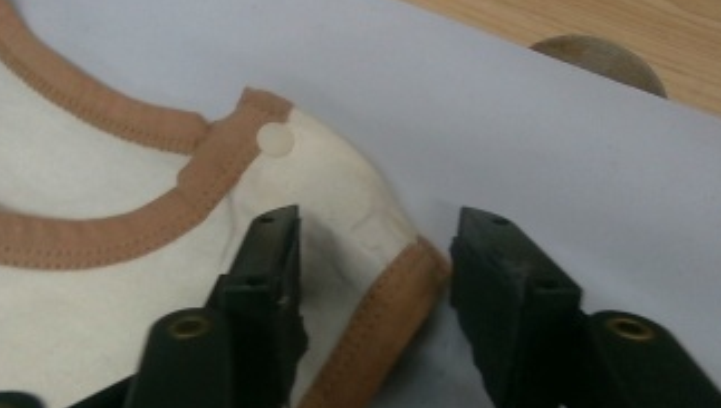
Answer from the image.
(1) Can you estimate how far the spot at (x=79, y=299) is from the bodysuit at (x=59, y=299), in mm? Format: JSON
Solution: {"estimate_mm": 5}
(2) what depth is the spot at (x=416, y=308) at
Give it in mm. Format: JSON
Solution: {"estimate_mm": 97}
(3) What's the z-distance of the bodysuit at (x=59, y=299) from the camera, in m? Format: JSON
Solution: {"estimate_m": 0.10}
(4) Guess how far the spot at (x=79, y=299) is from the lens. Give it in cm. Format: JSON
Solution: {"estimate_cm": 10}
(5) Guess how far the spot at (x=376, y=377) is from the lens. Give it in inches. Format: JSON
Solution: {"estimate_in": 4}
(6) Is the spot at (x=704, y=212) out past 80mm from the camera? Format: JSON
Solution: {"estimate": true}
